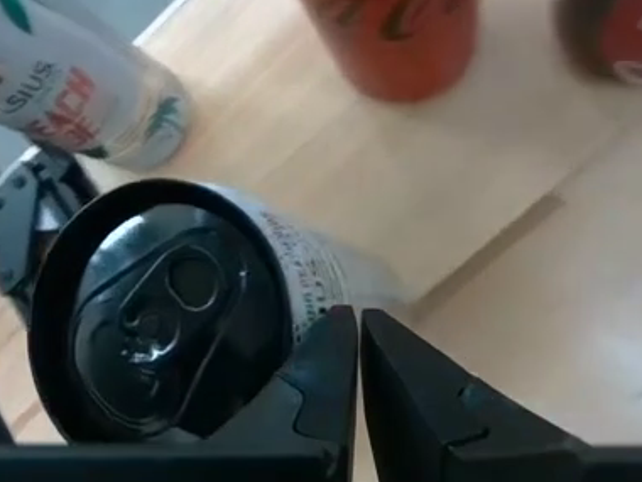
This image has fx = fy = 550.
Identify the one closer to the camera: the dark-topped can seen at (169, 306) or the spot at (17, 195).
the dark-topped can seen at (169, 306)
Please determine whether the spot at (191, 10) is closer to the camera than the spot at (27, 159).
yep
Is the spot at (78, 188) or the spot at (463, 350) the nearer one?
the spot at (463, 350)
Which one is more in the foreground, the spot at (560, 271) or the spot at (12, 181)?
the spot at (560, 271)
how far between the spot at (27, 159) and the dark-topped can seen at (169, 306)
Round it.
27 cm
